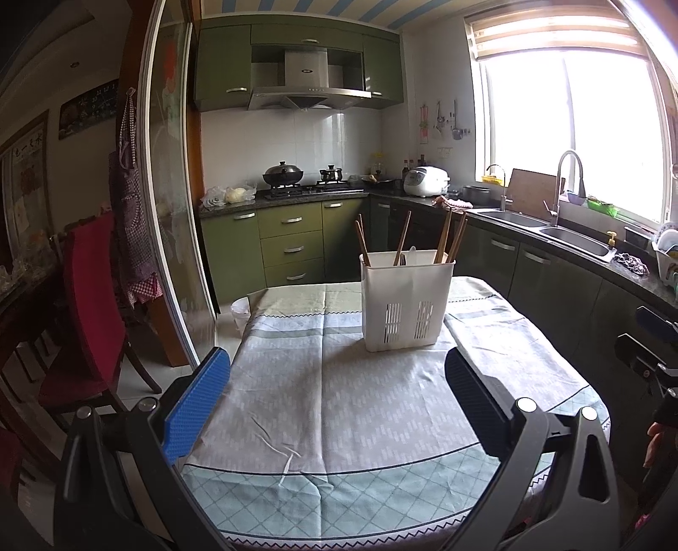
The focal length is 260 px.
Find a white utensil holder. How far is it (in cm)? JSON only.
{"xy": [405, 301], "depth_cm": 39.1}
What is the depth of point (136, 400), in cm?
103.9
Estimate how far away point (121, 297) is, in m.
1.04
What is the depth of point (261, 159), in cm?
206.2
